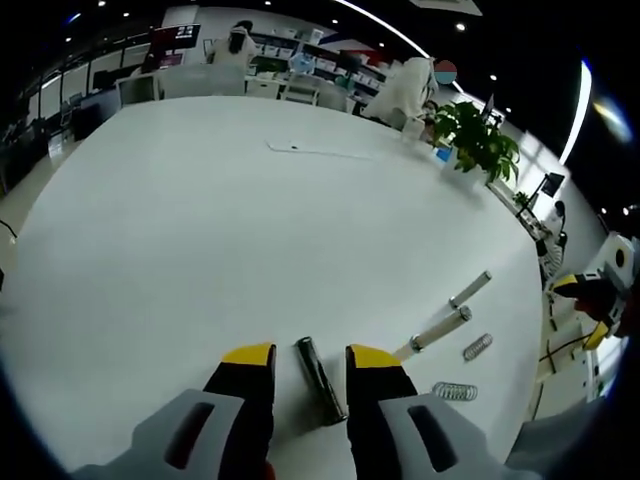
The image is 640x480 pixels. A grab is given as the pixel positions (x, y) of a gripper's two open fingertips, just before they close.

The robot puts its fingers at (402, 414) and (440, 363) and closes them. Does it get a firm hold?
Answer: No

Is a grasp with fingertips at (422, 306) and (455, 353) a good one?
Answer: Yes

